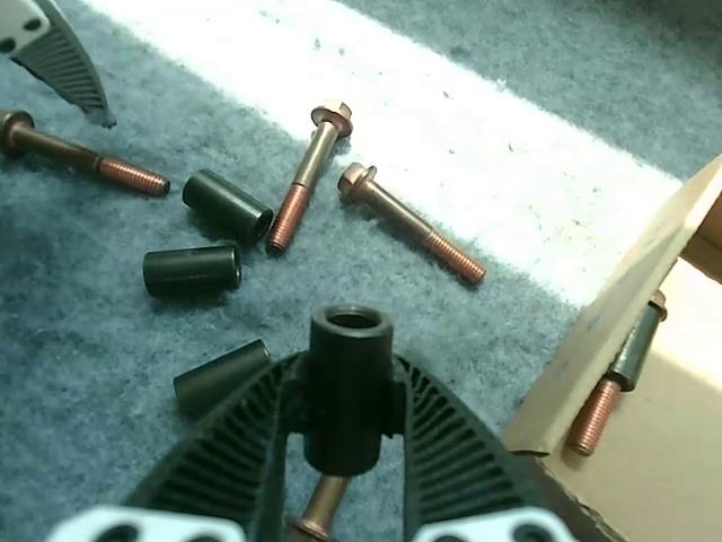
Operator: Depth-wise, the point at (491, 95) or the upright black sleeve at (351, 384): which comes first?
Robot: upright black sleeve at (351, 384)
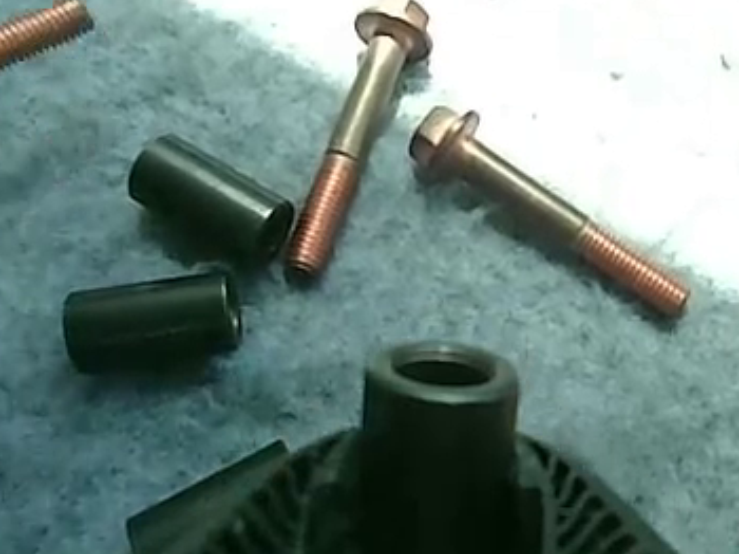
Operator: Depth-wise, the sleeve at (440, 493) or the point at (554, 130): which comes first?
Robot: sleeve at (440, 493)
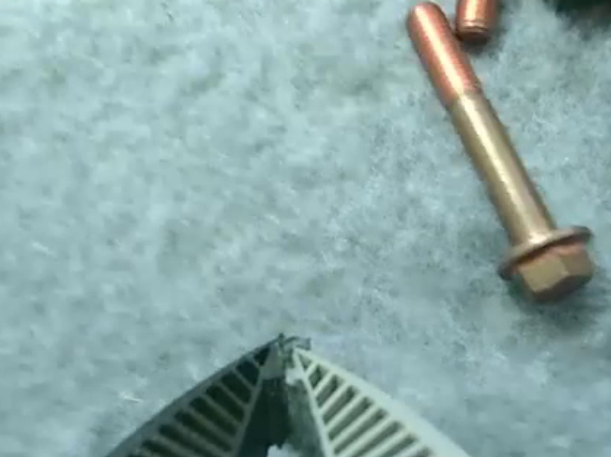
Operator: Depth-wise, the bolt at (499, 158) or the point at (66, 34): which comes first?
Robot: bolt at (499, 158)
